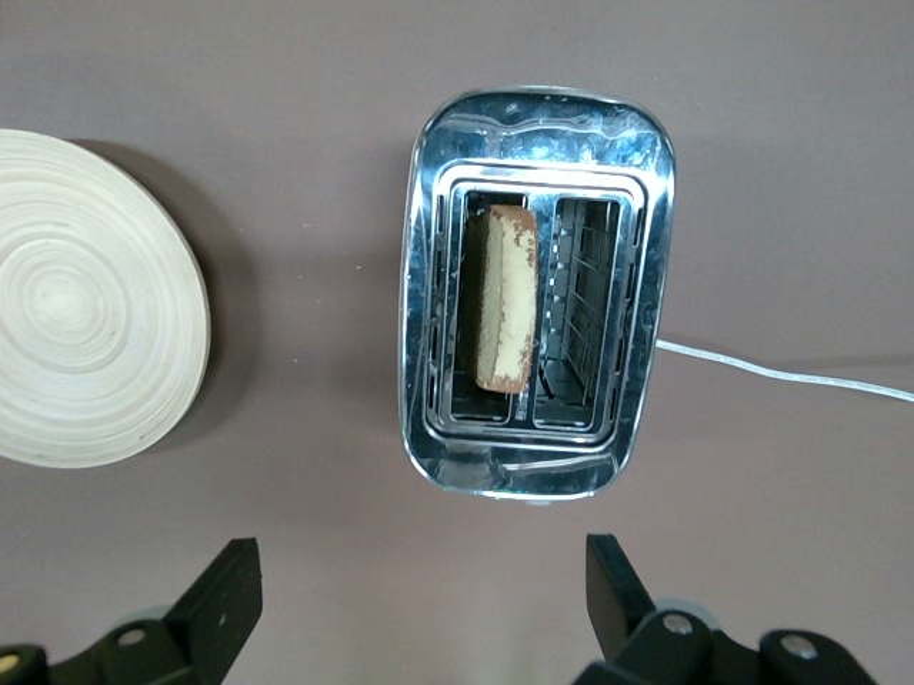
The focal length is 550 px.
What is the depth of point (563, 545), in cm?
57.4
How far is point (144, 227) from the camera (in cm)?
46.9
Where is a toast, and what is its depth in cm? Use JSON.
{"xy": [507, 298], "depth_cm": 28.2}
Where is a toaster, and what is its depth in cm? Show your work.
Pixel: (643, 171)
Endpoints: (510, 498), (551, 87)
Size in the image = sqrt((551 - 510)^2 + (498 - 87)^2) = 413 px
Real size ≈ 24.9 cm
Distance from the camera = focal length * real size / size in the image = 550 * 24.9 / 413 = 33.2 cm
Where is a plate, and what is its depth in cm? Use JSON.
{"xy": [86, 358], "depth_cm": 51.8}
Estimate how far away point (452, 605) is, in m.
0.60
